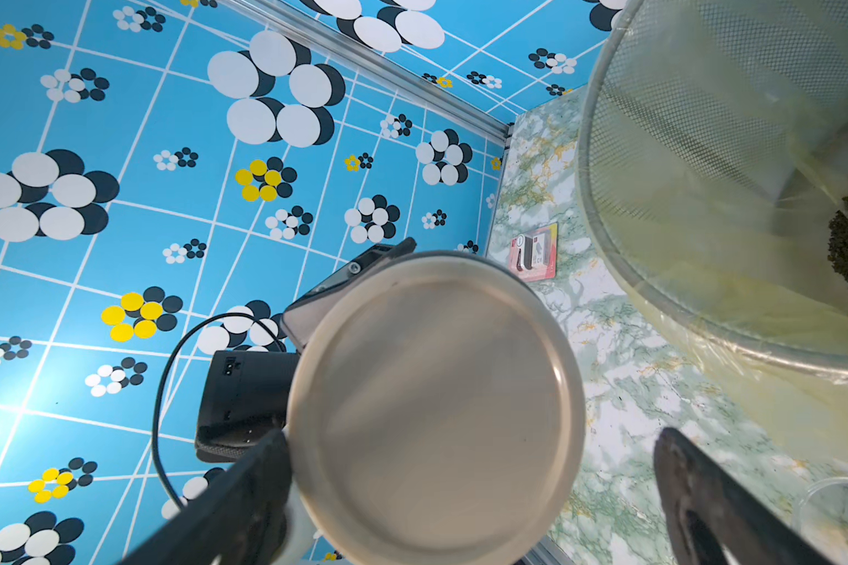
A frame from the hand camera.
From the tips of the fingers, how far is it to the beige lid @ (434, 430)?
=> ~0.009 m.
